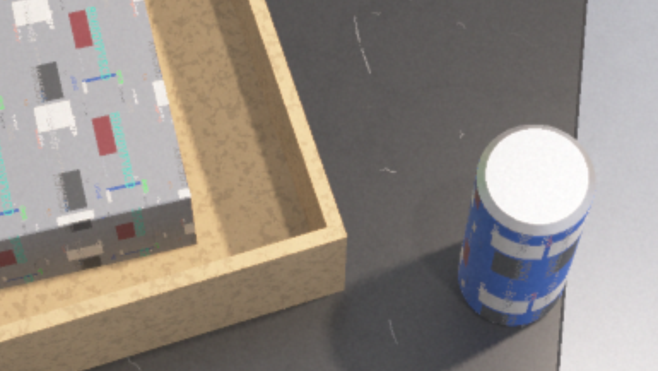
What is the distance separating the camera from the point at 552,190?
3.066ft

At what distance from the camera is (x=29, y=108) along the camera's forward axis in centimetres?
102.0

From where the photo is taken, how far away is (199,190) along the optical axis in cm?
107.4

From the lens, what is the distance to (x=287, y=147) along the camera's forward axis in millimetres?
1055

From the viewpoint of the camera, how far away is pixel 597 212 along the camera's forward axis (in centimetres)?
202.8
